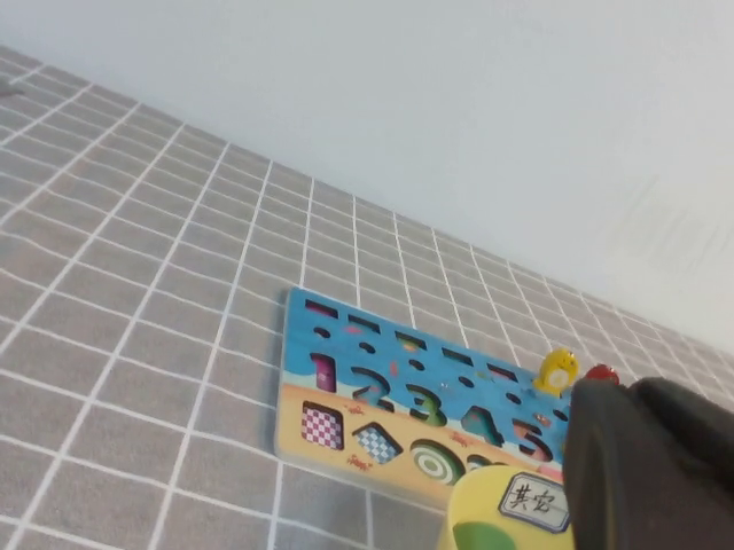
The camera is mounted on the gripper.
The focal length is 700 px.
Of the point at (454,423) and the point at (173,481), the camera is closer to the point at (173,481).
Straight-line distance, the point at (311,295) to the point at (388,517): 19.7 centimetres.
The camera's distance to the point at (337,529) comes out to 31.7 centimetres.
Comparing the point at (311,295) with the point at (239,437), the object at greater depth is the point at (311,295).
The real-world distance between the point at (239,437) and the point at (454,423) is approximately 14.7 centimetres.
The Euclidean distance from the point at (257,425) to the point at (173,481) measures 6.2 centimetres.
